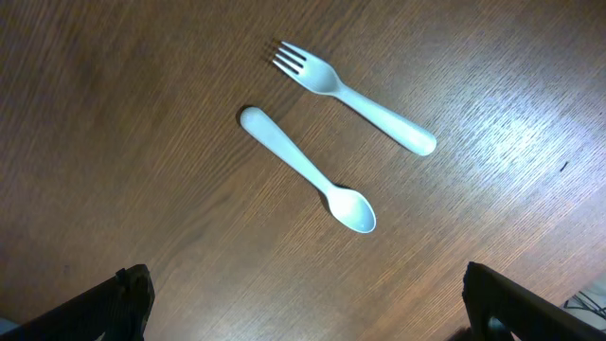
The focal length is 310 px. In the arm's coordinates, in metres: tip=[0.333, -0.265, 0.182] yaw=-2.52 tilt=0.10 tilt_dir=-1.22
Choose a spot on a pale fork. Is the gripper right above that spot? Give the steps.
Pale fork: at (301, 65)
Going straight down, the gripper lands at: (295, 139)
Offset right in the picture ≈ 0.004 m
Offset up in the picture ≈ 0.062 m
Picture right, in the arm's axes = (cos(yaw), sin(yaw)) = (cos(-2.52), sin(-2.52)) = (-0.813, -0.582)
Picture up, in the arm's axes = (-sin(yaw), cos(yaw)) = (0.582, -0.813)
Move = offset right × picture right + offset up × picture up = 0.004 × (-0.813, -0.582) + 0.062 × (0.582, -0.813) = (0.033, -0.053) m
Target = tip + move = (0.333, -0.265) + (0.033, -0.053) = (0.366, -0.318) m
Distance to move = √(0.033² + (-0.053)²) = 0.062 m
Lined up (within 0.02 m)? 0.062 ≥ 0.02, so no
